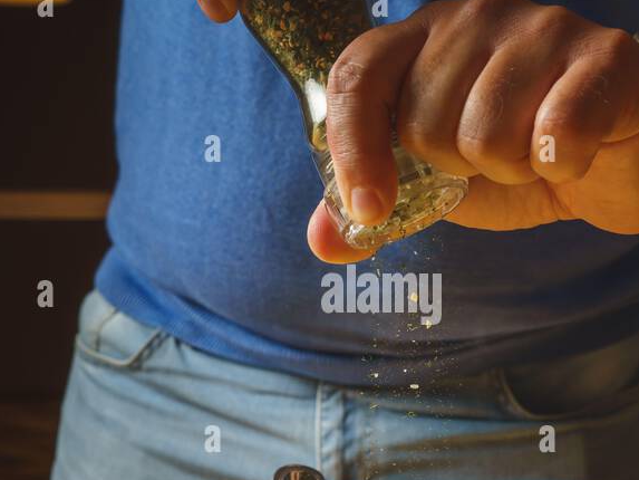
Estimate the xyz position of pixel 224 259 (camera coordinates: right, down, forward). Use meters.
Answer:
(-0.07, 0.02, 1.01)

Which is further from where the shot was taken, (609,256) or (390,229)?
(609,256)

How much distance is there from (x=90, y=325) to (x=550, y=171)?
2.16 ft

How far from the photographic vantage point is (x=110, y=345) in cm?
113

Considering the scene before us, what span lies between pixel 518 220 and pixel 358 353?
274 millimetres

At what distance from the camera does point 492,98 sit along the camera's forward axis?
0.58 m

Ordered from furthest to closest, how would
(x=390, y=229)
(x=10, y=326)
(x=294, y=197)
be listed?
(x=10, y=326)
(x=294, y=197)
(x=390, y=229)

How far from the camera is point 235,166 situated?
1.01 m

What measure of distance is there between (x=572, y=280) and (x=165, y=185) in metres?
0.33

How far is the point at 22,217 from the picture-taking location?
332 cm

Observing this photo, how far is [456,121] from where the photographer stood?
0.59m

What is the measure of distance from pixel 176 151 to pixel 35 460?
3319 millimetres

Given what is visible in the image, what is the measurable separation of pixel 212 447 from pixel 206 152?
233 mm

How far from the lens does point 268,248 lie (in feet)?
3.27

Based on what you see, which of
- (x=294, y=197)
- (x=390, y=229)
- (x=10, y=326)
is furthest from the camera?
(x=10, y=326)

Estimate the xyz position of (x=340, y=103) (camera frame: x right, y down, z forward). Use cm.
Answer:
(1, -6, 58)

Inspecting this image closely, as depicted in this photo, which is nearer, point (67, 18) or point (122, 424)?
point (122, 424)

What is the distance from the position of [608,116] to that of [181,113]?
0.54 metres

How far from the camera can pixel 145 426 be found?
1.08m

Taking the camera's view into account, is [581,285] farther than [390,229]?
Yes

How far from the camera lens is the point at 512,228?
0.76m

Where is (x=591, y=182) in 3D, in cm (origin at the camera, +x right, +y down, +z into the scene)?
(14, -3, 70)

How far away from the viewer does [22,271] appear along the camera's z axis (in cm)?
575
